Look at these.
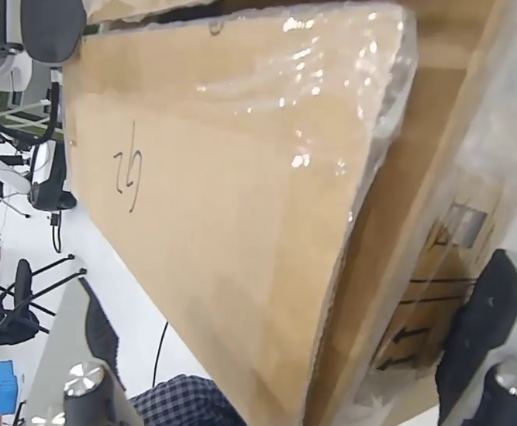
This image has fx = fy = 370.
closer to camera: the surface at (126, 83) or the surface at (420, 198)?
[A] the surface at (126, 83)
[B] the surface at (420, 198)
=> B
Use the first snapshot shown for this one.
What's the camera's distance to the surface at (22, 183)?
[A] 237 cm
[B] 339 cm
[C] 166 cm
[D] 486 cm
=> B
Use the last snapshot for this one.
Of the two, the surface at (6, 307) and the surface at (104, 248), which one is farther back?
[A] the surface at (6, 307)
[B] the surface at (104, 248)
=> A
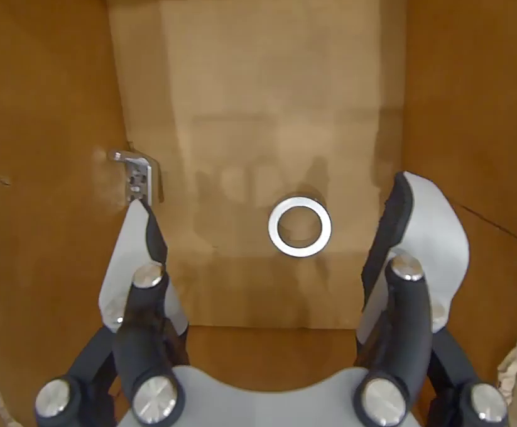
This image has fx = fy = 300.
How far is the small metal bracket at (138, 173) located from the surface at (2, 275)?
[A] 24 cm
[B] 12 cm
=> B
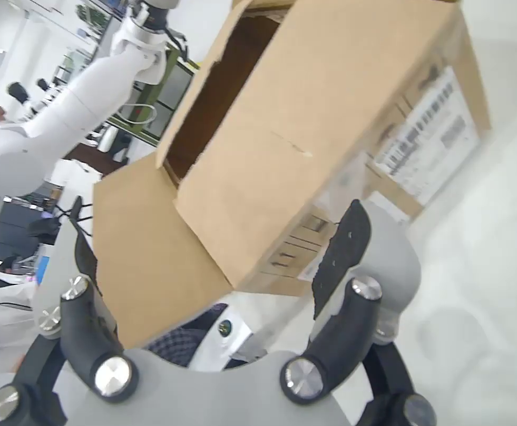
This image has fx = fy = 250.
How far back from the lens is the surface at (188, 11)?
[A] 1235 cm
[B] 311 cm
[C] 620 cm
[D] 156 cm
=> B
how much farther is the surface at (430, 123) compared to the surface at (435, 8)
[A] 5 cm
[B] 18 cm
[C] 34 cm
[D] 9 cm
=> A
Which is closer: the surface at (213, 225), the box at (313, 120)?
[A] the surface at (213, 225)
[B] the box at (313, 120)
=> B
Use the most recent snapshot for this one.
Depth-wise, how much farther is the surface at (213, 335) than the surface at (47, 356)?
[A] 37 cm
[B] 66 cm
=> B
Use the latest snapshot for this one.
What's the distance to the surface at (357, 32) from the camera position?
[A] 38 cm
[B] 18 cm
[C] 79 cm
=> B
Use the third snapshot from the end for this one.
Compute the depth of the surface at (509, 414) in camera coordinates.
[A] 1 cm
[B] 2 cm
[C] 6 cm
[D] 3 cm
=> C
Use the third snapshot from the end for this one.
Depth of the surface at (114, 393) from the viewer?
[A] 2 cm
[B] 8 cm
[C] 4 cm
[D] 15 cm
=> B
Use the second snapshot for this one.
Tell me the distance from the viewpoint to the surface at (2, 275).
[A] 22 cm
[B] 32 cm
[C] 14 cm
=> C
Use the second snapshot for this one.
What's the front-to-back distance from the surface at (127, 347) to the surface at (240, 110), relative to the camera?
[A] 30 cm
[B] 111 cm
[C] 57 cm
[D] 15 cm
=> D
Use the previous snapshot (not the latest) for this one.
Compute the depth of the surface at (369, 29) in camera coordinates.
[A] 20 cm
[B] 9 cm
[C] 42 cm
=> A
